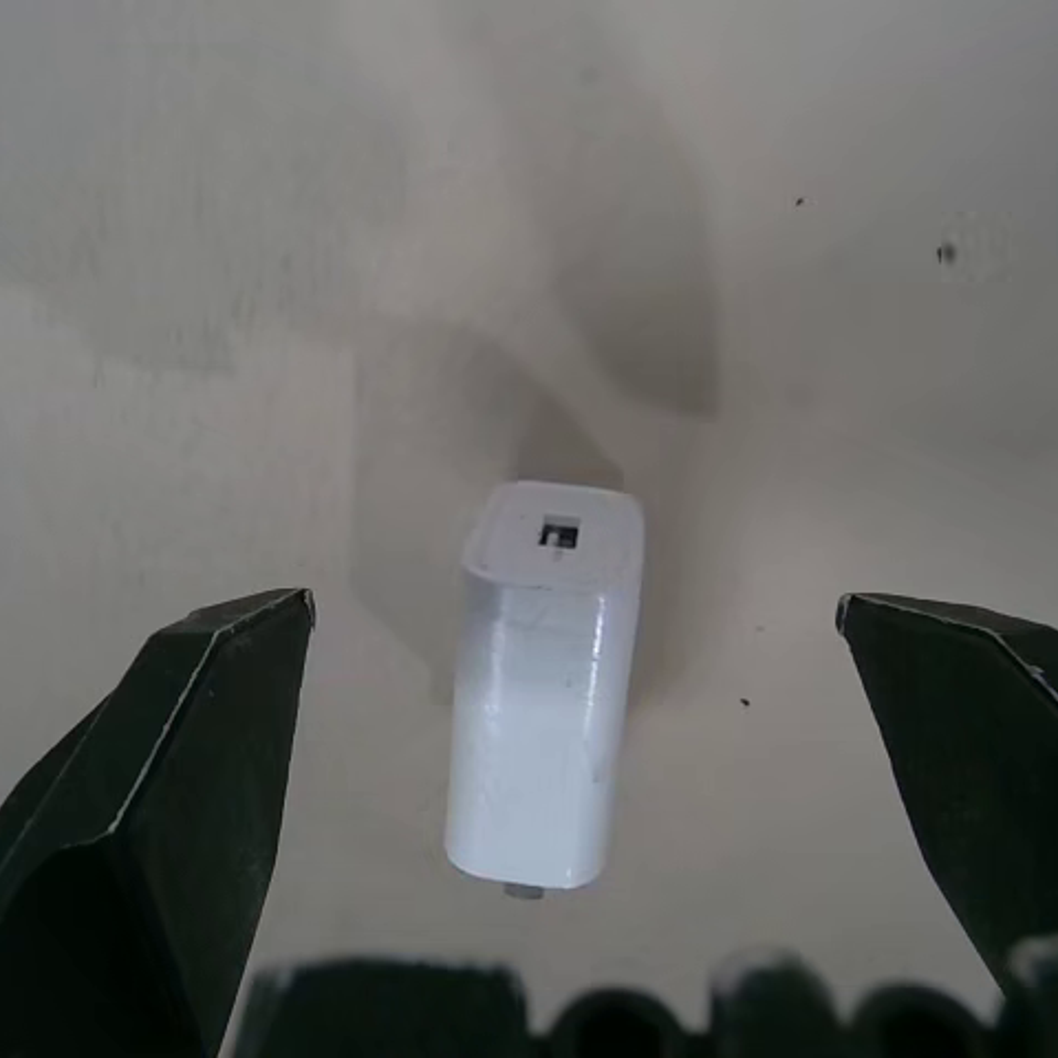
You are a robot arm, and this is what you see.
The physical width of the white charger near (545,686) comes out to 0.9 in.
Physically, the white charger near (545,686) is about 2.3 in in length.
